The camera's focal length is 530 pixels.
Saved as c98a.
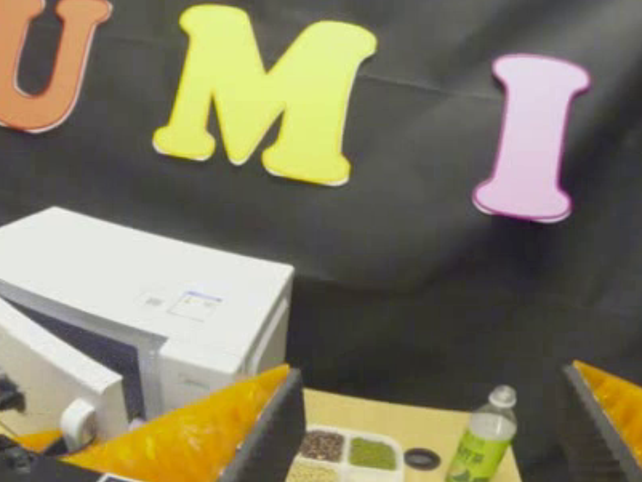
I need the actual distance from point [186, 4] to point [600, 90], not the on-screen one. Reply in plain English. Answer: 29.5 inches
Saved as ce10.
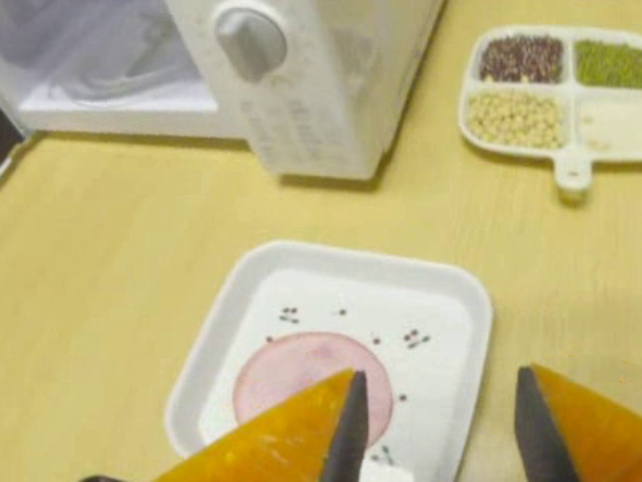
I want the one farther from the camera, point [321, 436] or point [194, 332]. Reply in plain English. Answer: The more distant is point [194, 332].
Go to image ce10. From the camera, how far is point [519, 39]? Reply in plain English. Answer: About 14.8 inches from the camera.
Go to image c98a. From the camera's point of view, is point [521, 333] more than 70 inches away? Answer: No
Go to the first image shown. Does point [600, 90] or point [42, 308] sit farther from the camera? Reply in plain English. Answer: It's point [600, 90].
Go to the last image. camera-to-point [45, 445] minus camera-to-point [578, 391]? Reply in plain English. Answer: 6.0 inches, approximately.
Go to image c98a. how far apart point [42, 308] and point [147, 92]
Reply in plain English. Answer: Roughly 19.3 inches.
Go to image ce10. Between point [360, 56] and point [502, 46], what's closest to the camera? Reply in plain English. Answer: Looks like point [360, 56].
